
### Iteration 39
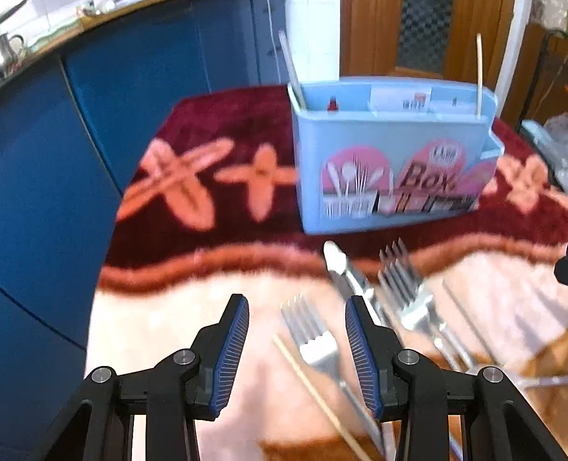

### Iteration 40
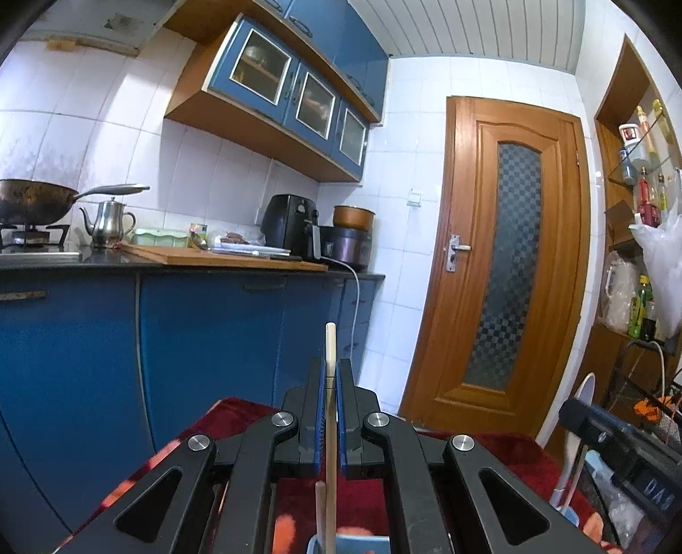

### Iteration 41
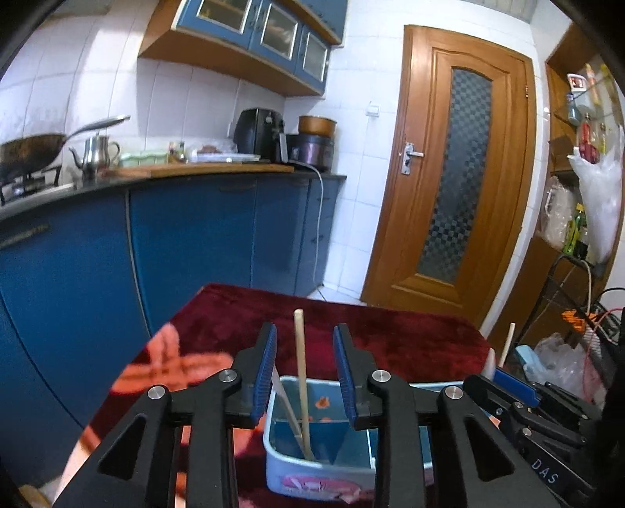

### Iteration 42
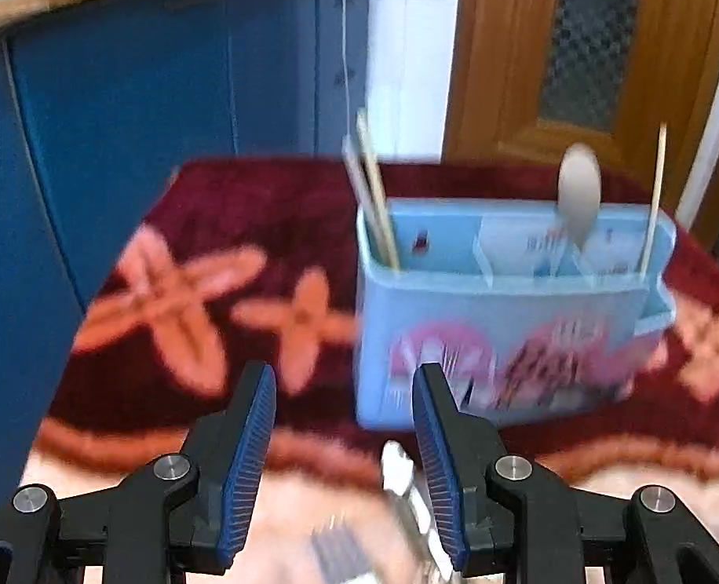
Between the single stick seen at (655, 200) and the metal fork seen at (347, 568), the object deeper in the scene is the single stick.
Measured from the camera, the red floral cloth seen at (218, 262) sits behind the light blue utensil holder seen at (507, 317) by sixteen centimetres.
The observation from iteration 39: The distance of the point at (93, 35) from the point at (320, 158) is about sixty centimetres.
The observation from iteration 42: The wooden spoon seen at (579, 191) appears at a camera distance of twenty-four centimetres.
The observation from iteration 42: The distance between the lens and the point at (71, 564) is six centimetres.
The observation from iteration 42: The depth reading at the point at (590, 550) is seven centimetres.
